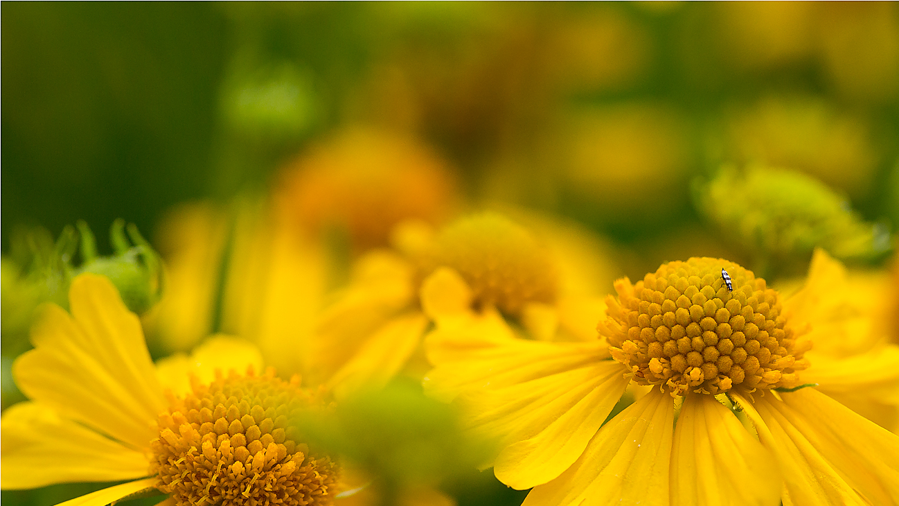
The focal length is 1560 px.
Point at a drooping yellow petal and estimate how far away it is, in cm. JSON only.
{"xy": [499, 362], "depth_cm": 15.4}
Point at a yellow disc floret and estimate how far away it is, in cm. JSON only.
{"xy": [702, 328], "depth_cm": 14.8}
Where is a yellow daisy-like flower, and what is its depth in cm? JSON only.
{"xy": [692, 422], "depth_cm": 14.5}
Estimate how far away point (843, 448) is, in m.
0.15
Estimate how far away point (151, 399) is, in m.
0.15
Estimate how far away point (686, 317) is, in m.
0.15
